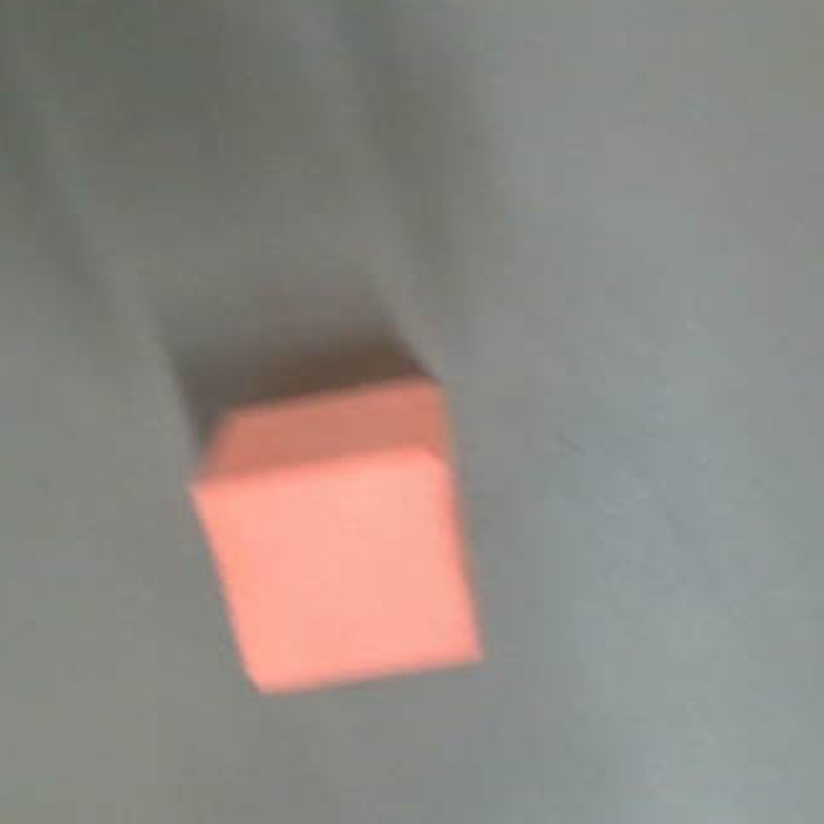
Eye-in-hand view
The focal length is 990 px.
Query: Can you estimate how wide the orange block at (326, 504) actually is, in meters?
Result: The estimated width of the orange block at (326, 504) is 0.060 m.
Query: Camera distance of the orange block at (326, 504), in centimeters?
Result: From the lens, the orange block at (326, 504) is about 23.3 cm away.
